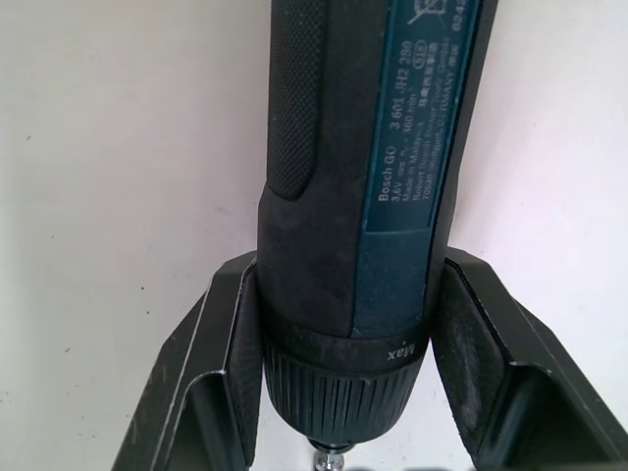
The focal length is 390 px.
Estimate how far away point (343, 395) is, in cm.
7.9
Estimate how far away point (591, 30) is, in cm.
8.7
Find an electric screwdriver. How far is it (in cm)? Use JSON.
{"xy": [376, 78], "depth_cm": 5.6}
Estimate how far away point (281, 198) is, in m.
0.070
